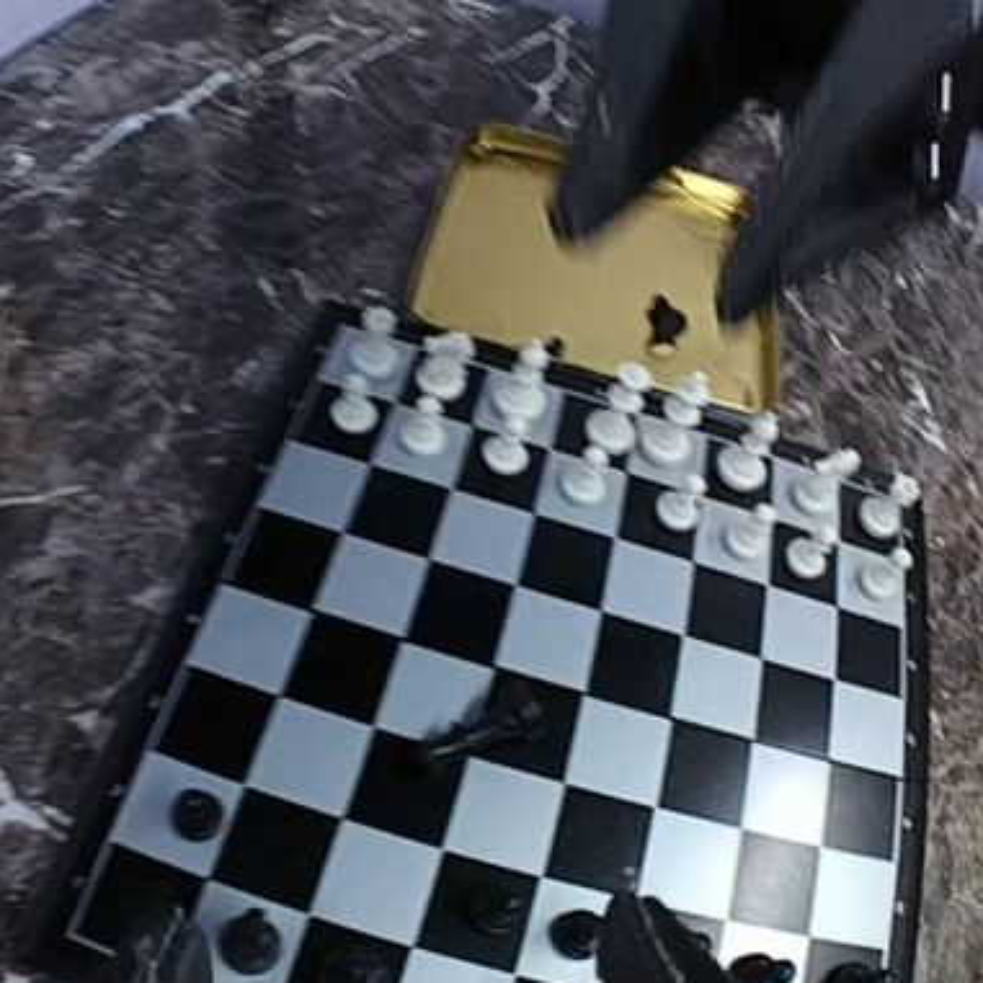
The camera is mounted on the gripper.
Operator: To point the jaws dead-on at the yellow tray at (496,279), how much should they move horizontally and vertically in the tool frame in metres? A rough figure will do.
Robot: Right: 0.05 m, up: 0.01 m.
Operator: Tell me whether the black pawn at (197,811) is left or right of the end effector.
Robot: Left.
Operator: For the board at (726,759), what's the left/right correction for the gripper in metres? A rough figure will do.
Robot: Right: 0.11 m.
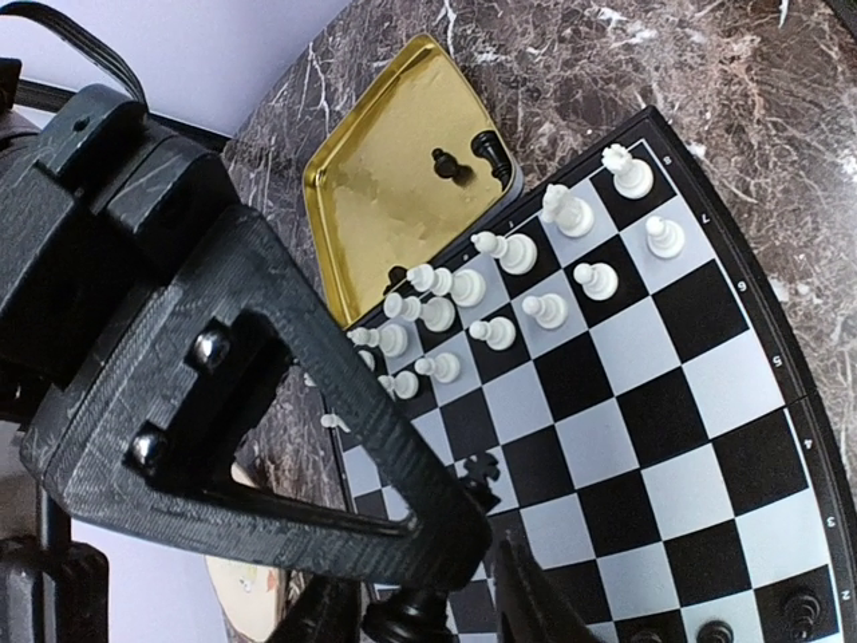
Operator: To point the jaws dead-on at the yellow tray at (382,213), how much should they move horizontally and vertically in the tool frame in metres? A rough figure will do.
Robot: Left: 0.03 m, up: 0.03 m.
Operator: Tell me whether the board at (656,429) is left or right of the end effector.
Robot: Right.
